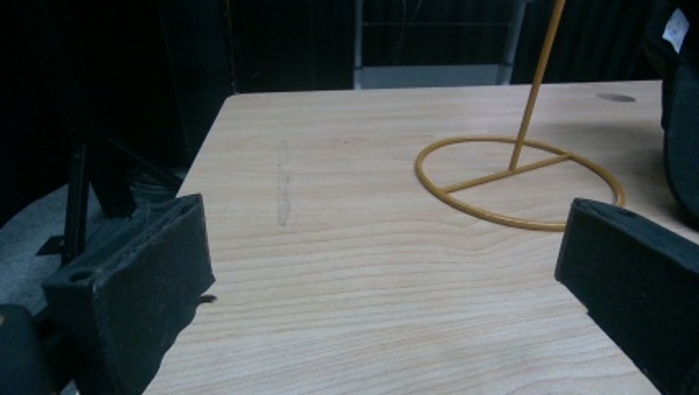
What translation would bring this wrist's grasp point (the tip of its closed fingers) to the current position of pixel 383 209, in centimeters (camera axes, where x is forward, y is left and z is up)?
(14.4, -1.4, -0.1)

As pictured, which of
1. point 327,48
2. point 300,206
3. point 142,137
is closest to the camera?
point 300,206

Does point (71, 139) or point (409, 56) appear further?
point (409, 56)

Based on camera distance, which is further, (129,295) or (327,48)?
(327,48)

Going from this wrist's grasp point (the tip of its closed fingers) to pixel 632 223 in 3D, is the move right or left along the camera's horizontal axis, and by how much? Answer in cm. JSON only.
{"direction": "right", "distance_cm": 5.3}

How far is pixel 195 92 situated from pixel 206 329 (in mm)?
1356

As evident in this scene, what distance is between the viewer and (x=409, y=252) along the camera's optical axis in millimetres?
217

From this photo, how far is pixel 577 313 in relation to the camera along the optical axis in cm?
17.7

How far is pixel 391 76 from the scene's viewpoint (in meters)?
1.759

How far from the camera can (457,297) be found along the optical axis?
0.186 m

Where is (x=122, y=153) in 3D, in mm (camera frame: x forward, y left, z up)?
(1228, 783, 153)

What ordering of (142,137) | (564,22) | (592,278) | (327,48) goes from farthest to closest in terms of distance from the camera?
1. (564,22)
2. (327,48)
3. (142,137)
4. (592,278)

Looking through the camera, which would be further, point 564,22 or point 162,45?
point 564,22

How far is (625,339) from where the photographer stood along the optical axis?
2.98 inches

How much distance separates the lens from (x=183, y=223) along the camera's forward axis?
7.8 cm

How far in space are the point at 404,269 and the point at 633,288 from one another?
136 millimetres

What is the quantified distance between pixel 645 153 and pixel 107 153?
1.395 metres

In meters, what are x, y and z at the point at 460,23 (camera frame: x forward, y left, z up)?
(1.725, -0.538, 0.846)

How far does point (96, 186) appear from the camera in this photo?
1.225 m

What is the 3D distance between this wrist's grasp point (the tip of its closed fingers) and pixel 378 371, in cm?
7.5

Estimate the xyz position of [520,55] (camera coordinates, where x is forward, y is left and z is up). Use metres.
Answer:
(1.762, -0.844, 0.710)

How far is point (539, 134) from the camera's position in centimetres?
38.9

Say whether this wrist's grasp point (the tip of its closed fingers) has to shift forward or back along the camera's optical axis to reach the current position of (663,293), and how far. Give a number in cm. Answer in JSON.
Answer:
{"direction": "back", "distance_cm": 4.6}

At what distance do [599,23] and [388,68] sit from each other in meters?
1.416

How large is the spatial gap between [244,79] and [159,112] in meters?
0.640

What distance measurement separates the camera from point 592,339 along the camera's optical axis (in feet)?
0.535

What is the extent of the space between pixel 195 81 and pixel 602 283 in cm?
146.0
